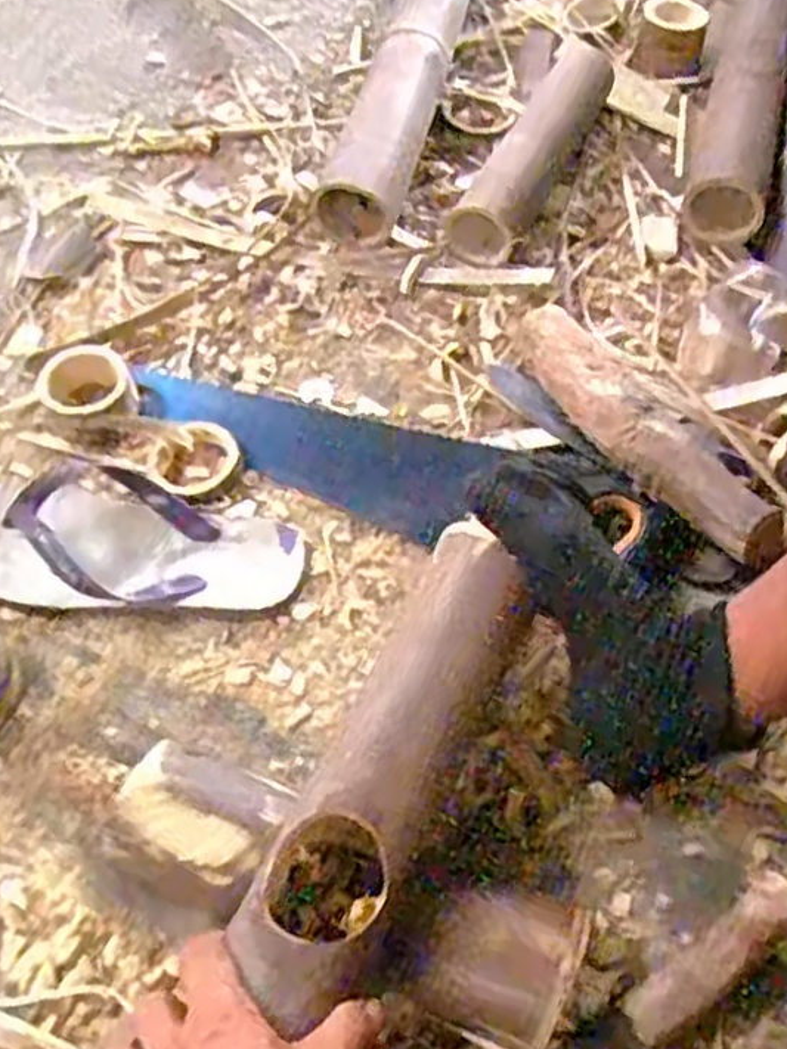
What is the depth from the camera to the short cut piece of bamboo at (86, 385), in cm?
79.0
